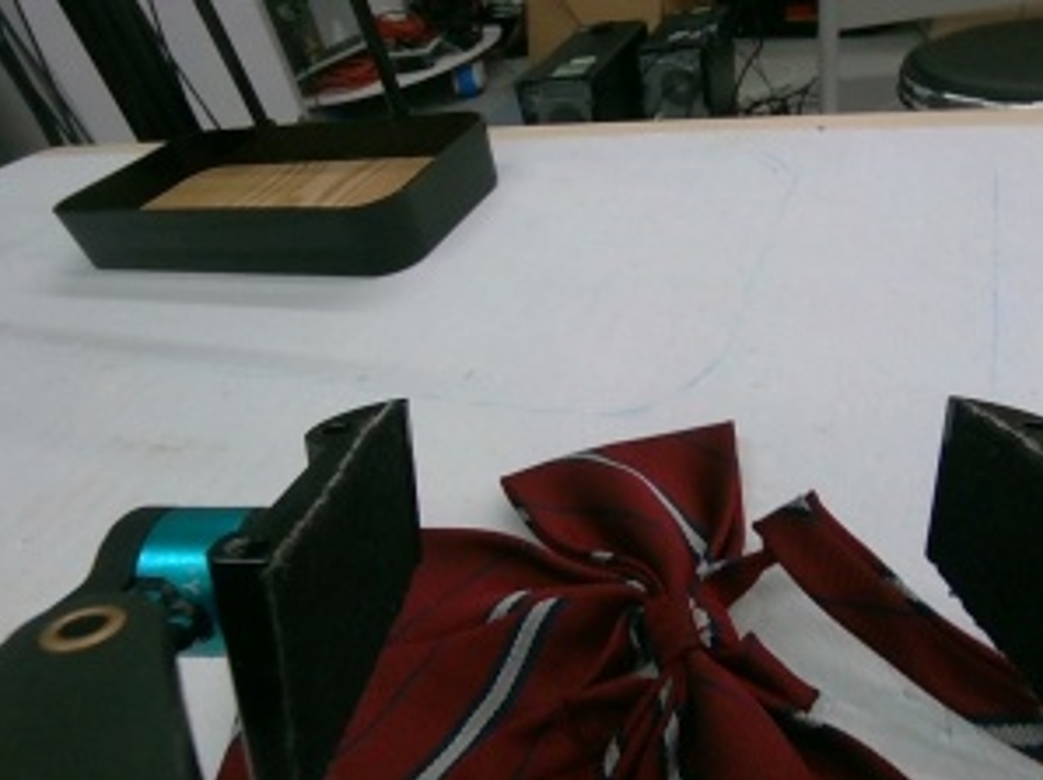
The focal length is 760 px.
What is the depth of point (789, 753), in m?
0.121
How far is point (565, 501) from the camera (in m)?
0.179
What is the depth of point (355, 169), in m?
0.379
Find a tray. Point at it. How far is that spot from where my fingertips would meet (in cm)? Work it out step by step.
Where the fingertips would meet: pixel (654, 463), depth ≈ 11.2 cm
Tray: pixel (166, 215), depth ≈ 32.4 cm
Ahead = object depth - fingertip depth = 32.4 - 11.2 = 21.2 cm
Right of the fingertips ≈ -19.2 cm
Down from the fingertips ≈ -9.4 cm
Distance = √(ahead² + right² + down²) = √(21.2² + (-19.2)² + (-9.4)²) = 30.1 cm
